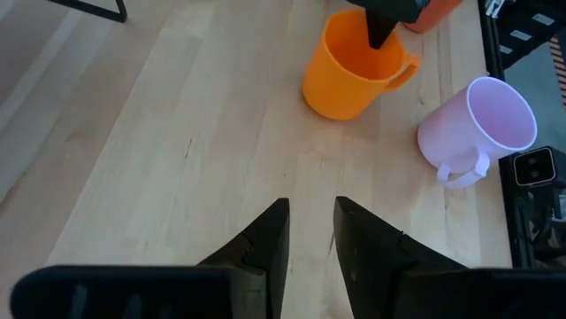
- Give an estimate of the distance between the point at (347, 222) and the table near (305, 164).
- Roughly 0.241 m.
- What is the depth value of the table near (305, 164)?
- Looks like 0.326 m.
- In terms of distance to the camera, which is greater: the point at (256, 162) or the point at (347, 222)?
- That's the point at (256, 162).
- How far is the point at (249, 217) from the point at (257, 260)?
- Close to 0.231 m.
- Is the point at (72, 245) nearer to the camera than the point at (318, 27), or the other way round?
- The point at (72, 245), by the look of it.
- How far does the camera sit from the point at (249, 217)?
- Close to 0.288 m.
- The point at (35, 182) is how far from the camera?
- That's 0.250 m.
